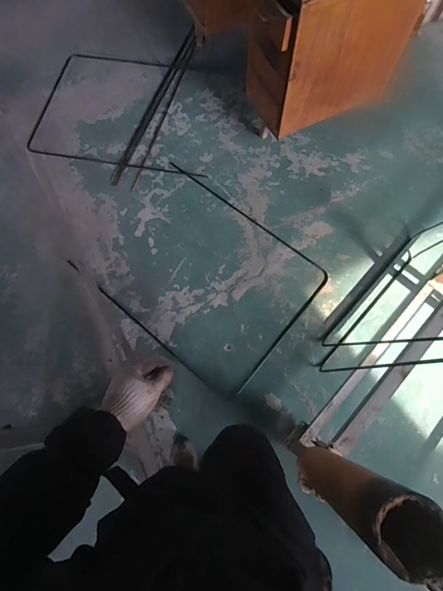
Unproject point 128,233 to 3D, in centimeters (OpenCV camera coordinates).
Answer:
(-46.0, -30.9, 165.7)

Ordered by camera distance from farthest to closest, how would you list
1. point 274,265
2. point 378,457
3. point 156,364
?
point 274,265
point 378,457
point 156,364

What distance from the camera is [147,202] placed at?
1719 mm

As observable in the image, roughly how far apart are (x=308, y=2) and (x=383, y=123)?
3.233 ft

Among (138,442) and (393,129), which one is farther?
(393,129)

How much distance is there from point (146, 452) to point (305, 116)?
168.1cm

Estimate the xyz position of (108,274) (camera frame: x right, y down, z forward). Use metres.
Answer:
(-0.535, -0.101, 1.586)

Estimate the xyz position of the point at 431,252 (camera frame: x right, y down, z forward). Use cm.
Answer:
(100.7, -20.8, 160.5)

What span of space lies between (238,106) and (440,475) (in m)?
2.05

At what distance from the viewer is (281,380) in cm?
140.9

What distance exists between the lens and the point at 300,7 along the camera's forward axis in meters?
1.13

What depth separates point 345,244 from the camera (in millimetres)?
1631

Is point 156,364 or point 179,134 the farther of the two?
point 179,134

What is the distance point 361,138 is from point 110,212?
1424mm

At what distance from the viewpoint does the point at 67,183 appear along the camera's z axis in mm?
1750

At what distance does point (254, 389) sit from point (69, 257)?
106.3cm

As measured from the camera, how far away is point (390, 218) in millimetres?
1675

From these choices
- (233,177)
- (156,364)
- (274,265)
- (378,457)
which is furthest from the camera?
(233,177)

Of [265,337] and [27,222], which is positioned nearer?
[265,337]

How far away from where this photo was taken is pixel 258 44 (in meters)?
1.45

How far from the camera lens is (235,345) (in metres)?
1.47

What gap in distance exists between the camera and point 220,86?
6.537 feet

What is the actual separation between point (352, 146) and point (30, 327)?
1886mm
